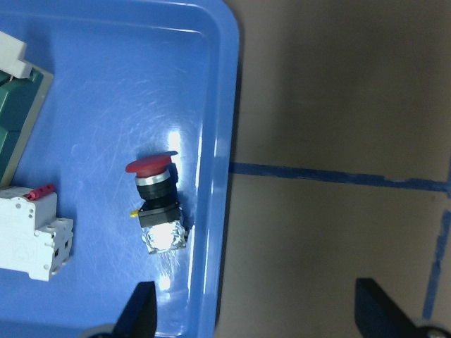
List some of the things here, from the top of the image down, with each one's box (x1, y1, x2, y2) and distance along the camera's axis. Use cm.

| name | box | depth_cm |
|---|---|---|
| blue plastic tray | [0, 0, 239, 338] | 28.2 |
| white circuit breaker | [0, 32, 32, 78] | 23.8 |
| green terminal block | [0, 67, 53, 187] | 25.6 |
| red emergency stop button | [125, 154, 172, 178] | 26.1 |
| white circuit breaker | [0, 187, 73, 281] | 27.0 |

